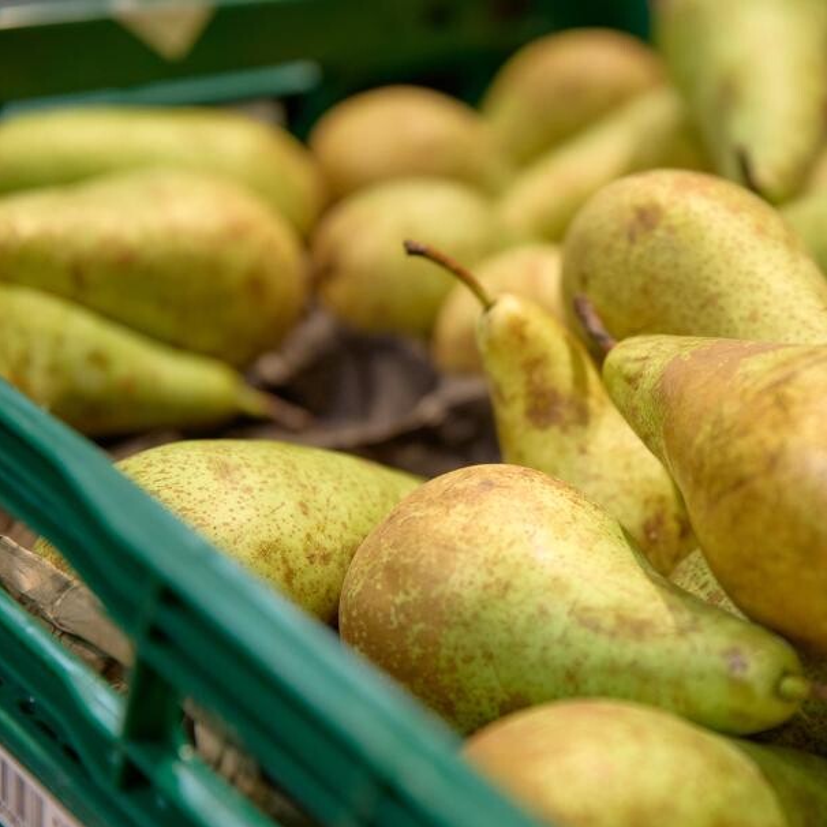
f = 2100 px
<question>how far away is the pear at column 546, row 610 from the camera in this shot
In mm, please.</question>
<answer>Roughly 462 mm.</answer>
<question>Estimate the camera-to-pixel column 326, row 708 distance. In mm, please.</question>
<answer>Roughly 384 mm.</answer>
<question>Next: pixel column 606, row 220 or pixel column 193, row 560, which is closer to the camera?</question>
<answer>Pixel column 193, row 560.</answer>
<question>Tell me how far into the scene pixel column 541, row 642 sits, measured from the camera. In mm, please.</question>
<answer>Roughly 460 mm.</answer>
